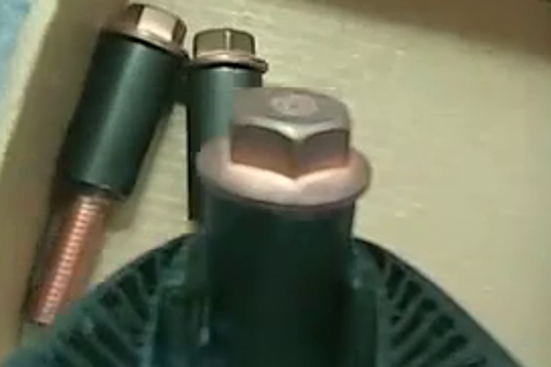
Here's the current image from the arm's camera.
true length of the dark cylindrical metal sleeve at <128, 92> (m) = 0.035
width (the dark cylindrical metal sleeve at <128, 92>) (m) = 0.018
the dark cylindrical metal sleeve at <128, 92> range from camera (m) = 0.208
